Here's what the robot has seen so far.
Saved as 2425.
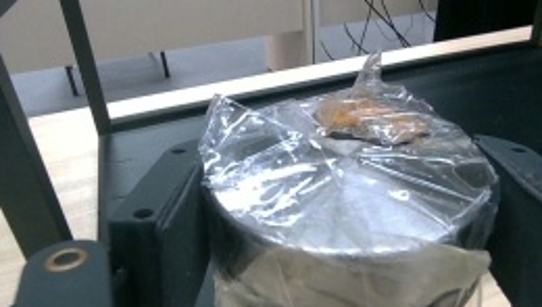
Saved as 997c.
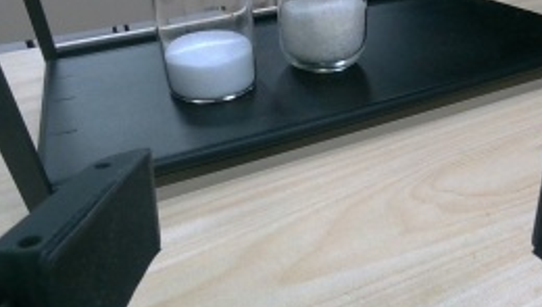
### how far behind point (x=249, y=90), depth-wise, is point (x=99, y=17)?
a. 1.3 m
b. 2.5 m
a. 1.3 m

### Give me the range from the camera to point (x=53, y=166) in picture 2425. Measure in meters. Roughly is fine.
0.3 m

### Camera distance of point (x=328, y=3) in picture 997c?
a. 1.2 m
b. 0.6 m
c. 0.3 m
c. 0.3 m

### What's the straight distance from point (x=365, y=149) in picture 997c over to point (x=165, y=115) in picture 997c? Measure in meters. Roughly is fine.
0.1 m

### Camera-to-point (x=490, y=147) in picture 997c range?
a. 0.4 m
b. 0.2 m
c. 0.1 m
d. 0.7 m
b. 0.2 m

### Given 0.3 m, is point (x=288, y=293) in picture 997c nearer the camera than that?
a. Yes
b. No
a. Yes

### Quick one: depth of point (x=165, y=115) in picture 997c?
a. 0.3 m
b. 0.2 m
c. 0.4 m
a. 0.3 m

